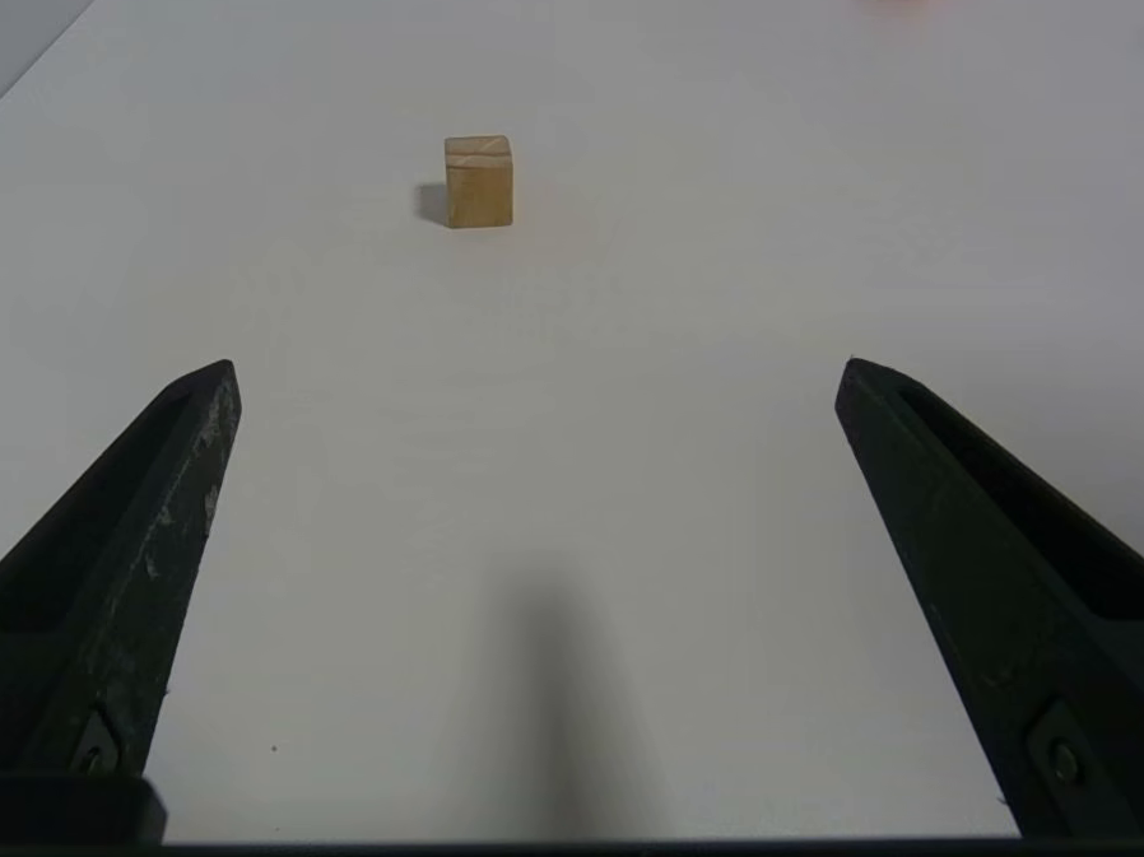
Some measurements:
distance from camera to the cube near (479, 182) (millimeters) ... 305
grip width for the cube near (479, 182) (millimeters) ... 26
